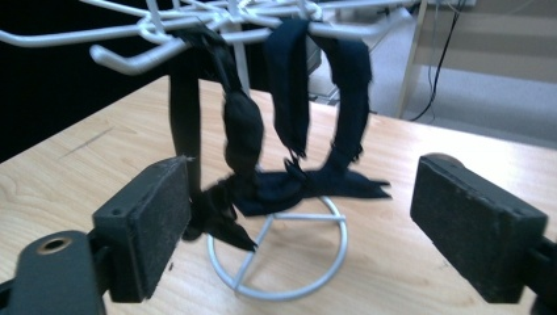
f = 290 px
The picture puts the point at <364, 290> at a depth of 237 mm.
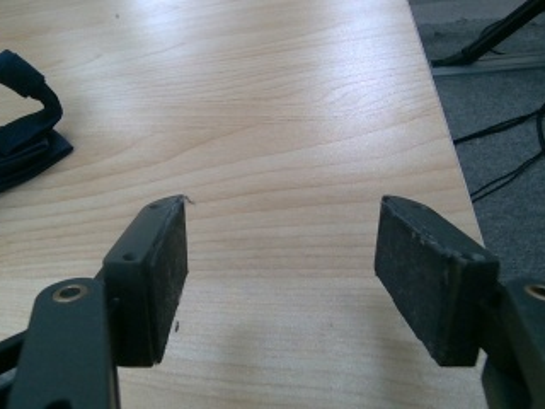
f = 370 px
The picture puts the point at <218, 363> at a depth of 118 mm.
